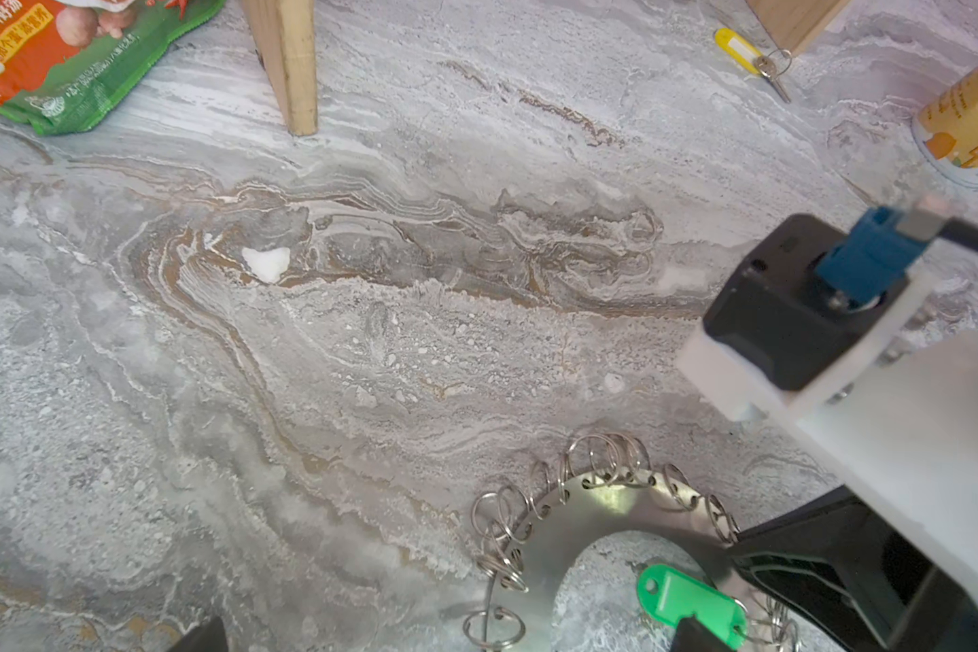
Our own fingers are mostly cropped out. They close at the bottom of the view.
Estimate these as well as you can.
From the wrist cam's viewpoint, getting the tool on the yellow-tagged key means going up.
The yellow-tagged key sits 13.6 inches from the camera.
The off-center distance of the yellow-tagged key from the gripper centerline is 8.9 inches to the right.
